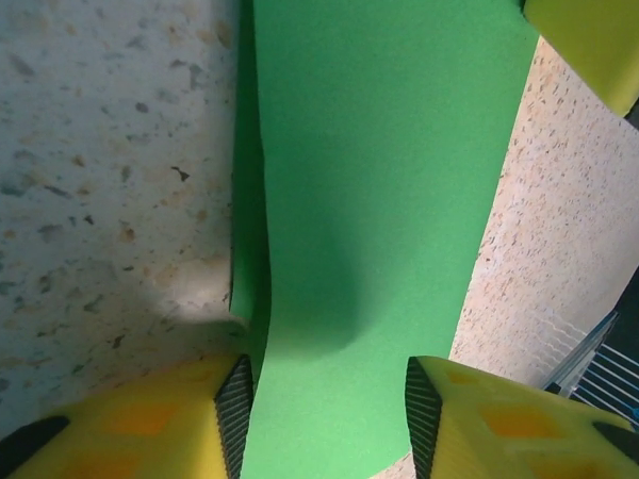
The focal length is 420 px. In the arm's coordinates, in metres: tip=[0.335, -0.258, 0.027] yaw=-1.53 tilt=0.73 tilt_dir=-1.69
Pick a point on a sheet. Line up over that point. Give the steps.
Sheet: pixel (376, 160)
Going straight down, the gripper lands at: (288, 336)
Error right in the image ≈ 0.028 m
Error up in the image ≈ 0.040 m
Image right, in the arm's axes = (cos(yaw), sin(yaw)) = (cos(-1.53), sin(-1.53)) = (0.041, -0.999)
Image up, in the arm's axes = (-sin(yaw), cos(yaw)) = (0.999, 0.041)
Move = error right × image right + error up × image up = 0.028 × (0.041, -0.999) + 0.040 × (0.999, 0.041) = (0.041, -0.026) m
New position = tip + move = (0.335, -0.258) + (0.041, -0.026) = (0.376, -0.284) m
Length of the move = √(0.041² + (-0.026)²) = 0.049 m
Lined up already (within 0.02 m)? 0.049 ≥ 0.02, so no
